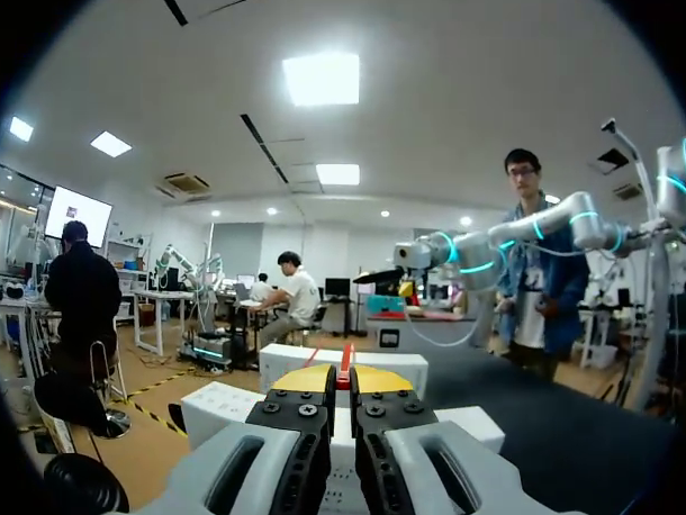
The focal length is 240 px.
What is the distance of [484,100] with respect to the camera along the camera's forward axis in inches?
60.72

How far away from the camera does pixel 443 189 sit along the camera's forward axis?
140.88 inches

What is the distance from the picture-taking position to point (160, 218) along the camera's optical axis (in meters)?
3.97

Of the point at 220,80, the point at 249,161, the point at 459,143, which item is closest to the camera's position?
the point at 220,80

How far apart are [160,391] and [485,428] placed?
2.23 m

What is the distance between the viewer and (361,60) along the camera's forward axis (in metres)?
1.36

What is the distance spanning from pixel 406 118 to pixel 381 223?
3.19 meters

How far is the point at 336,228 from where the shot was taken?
5166 millimetres

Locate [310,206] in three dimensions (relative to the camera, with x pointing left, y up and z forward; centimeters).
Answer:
(60.7, 97.1, 442.7)

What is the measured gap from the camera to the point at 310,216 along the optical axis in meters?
4.95

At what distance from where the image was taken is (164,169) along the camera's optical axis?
2.76 metres

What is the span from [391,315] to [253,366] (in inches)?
63.32

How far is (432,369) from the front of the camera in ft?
1.99

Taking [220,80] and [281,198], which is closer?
[220,80]

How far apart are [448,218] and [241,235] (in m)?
4.66

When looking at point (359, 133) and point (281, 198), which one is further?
point (281, 198)

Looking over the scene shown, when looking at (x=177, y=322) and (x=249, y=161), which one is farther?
(x=177, y=322)

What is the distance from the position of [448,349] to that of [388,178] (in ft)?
9.93

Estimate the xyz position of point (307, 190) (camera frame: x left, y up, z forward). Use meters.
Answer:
(0.612, 1.158, 3.983)

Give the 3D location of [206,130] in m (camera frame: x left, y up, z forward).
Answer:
(1.565, 1.459, 2.121)

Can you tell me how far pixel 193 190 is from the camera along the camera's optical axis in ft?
11.99

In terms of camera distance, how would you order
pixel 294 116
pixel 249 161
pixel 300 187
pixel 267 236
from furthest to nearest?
1. pixel 267 236
2. pixel 300 187
3. pixel 249 161
4. pixel 294 116

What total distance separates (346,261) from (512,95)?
169.26 inches
